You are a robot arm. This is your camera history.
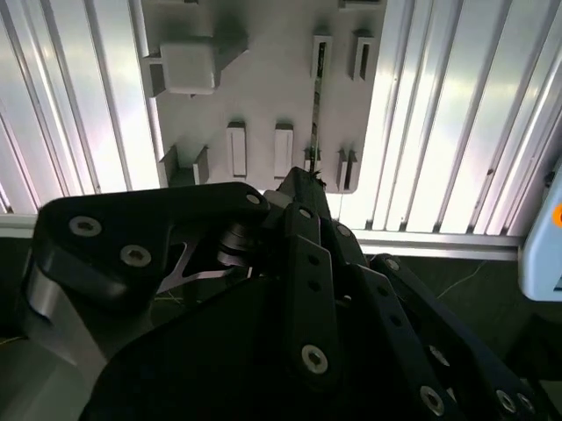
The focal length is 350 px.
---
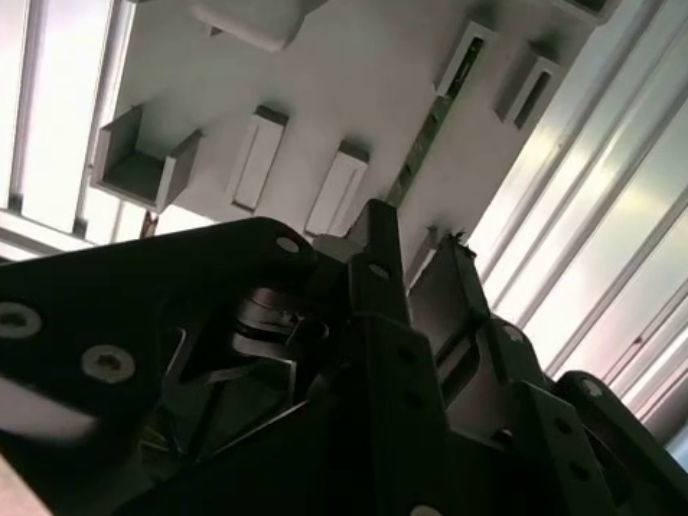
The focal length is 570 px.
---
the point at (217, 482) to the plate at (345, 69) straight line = 26 cm
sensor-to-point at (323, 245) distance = 13 cm
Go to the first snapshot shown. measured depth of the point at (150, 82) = 29 cm
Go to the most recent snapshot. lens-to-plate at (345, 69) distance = 29 cm
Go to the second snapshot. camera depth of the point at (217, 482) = 7 cm
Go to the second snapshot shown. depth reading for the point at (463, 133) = 30 cm
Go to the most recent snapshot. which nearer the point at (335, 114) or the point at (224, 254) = The point at (224, 254)
